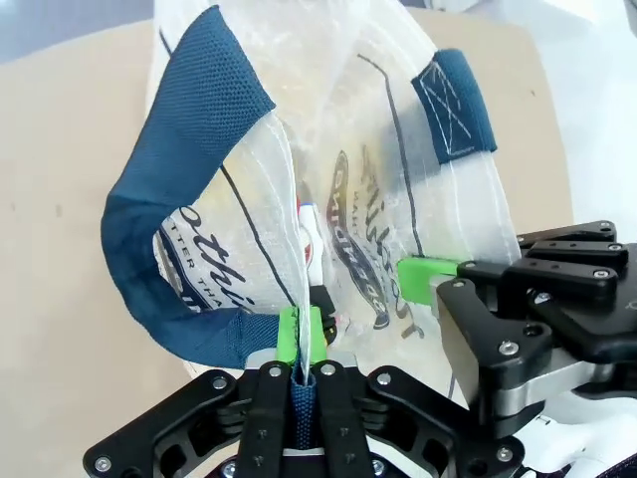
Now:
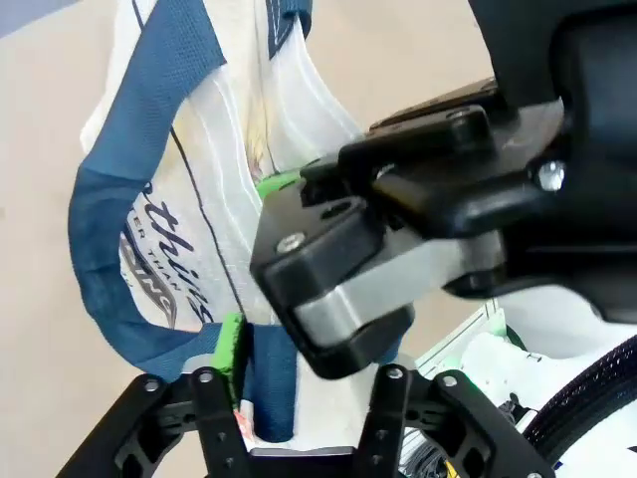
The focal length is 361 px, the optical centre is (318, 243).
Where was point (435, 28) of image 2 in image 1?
[497, 92]
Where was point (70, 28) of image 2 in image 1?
[152, 36]
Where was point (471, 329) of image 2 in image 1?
hidden
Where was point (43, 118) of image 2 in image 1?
[115, 121]
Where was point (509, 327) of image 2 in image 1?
hidden
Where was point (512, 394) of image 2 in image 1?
hidden
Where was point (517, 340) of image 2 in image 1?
hidden
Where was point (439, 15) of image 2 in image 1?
[502, 79]
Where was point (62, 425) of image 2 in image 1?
[80, 418]
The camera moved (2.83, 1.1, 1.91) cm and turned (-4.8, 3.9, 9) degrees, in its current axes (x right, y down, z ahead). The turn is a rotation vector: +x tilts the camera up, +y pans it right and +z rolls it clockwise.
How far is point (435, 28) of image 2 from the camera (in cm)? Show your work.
Match in image 1: (497, 92)
Lens distortion: too large to triangulate
Depth ≈ 48.6 cm
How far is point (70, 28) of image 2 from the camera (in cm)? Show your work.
Match in image 1: (152, 36)
Lens distortion: too large to triangulate
Depth ≈ 27.4 cm
